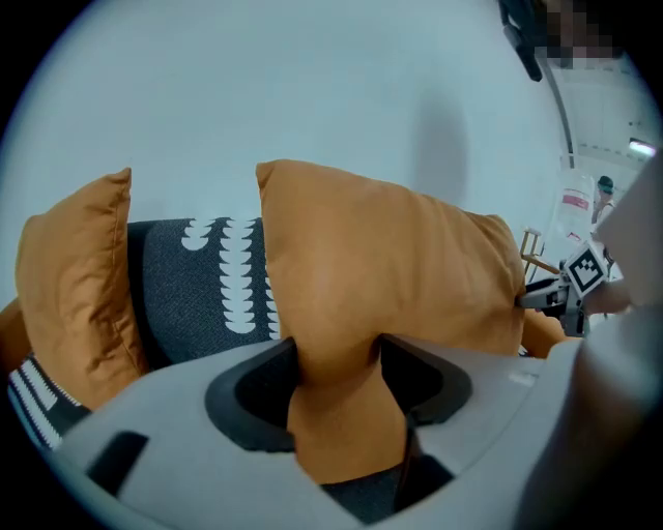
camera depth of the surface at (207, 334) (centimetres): 19.4
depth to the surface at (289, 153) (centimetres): 22.0
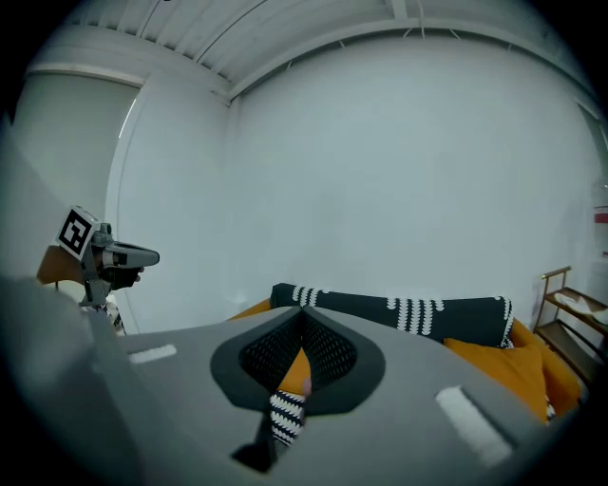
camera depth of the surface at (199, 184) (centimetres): 108.4
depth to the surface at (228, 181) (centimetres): 135.9
